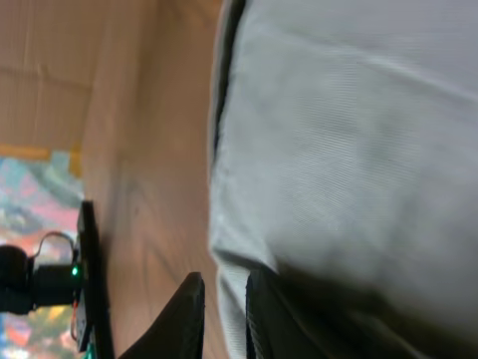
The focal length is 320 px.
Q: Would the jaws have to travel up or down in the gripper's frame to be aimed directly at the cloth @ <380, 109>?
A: up
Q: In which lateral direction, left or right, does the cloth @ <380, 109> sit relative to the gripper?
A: right
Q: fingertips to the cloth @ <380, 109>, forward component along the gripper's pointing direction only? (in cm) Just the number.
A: 4.6
